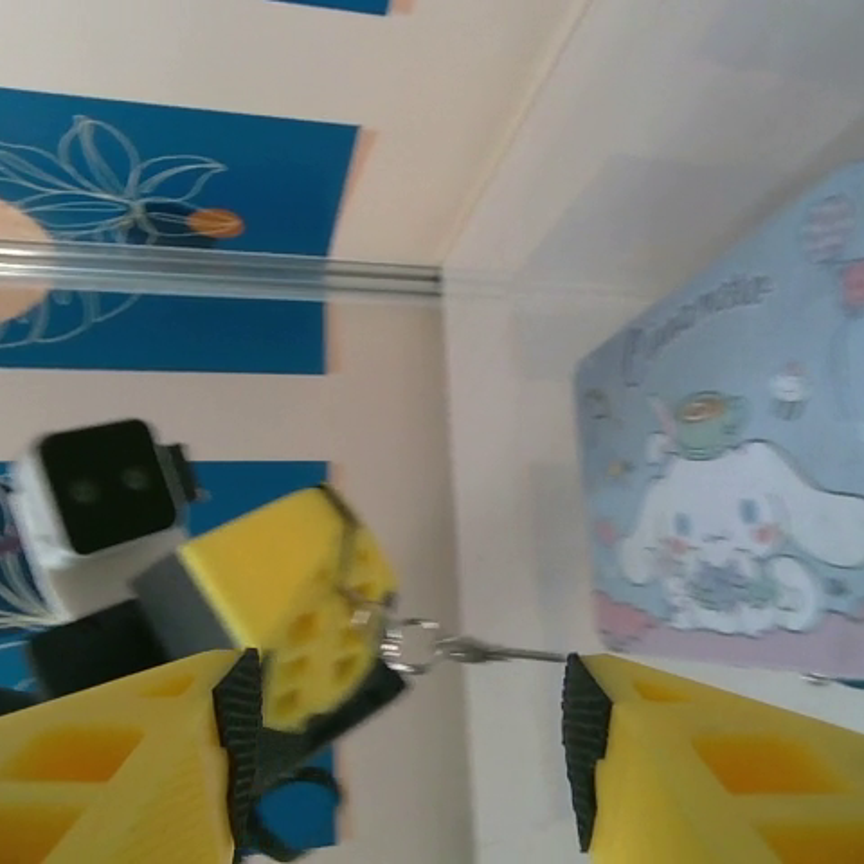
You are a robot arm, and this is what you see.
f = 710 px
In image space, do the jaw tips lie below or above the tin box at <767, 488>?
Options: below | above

below

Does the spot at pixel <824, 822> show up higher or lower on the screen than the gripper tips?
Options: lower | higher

lower

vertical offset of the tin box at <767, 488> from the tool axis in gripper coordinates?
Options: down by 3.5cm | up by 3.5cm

down by 3.5cm

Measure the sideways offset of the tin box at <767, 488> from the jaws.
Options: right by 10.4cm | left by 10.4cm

right by 10.4cm

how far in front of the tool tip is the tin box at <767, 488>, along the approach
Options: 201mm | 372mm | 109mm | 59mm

109mm

